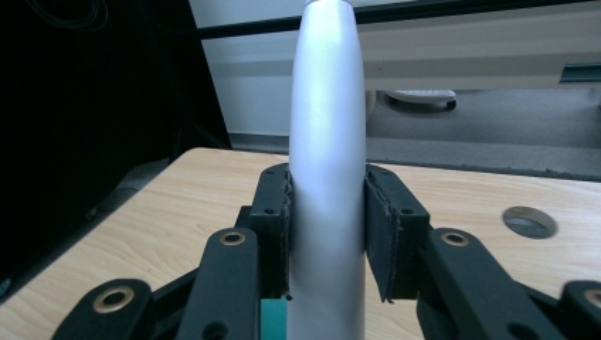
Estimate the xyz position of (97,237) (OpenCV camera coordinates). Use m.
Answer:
(-0.287, 0.096, 0.433)

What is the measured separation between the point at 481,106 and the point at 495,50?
0.664 metres

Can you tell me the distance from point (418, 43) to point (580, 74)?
56.0 centimetres

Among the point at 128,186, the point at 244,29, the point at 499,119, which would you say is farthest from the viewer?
the point at 499,119

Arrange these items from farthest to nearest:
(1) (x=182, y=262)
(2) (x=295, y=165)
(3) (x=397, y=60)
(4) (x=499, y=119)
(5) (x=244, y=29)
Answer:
1. (4) (x=499, y=119)
2. (3) (x=397, y=60)
3. (5) (x=244, y=29)
4. (1) (x=182, y=262)
5. (2) (x=295, y=165)

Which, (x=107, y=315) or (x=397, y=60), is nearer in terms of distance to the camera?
(x=107, y=315)

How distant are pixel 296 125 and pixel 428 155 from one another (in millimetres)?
1448

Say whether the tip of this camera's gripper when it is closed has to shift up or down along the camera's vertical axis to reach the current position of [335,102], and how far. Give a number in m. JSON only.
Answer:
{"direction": "up", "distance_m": 0.026}

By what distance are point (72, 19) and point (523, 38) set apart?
5.047ft

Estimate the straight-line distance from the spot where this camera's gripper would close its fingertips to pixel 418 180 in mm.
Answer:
342

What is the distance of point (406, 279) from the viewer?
2.98 inches

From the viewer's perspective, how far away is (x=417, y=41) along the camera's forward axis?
1.175 metres

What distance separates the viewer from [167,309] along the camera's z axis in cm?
6.4

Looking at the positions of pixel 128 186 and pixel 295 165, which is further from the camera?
pixel 128 186

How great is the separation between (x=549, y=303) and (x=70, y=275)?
1.565ft

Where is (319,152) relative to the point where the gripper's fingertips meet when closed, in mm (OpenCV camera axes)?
(-3, -12, -22)

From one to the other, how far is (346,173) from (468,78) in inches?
52.35

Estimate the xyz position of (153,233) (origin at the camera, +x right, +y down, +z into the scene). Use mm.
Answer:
(-200, 87, 421)

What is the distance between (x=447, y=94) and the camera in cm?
172.5

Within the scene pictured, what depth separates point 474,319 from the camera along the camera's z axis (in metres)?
0.049

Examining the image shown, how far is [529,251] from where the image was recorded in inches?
11.94

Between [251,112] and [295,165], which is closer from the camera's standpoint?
[295,165]

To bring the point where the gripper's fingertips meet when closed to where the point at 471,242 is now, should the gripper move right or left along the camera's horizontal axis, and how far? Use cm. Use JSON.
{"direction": "right", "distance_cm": 2.9}

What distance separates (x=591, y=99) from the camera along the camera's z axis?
62.01 inches

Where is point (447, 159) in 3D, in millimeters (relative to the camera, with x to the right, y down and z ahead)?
(654, -46, 1366)

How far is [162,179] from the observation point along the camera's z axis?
533 mm

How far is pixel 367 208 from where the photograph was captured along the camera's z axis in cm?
9.4
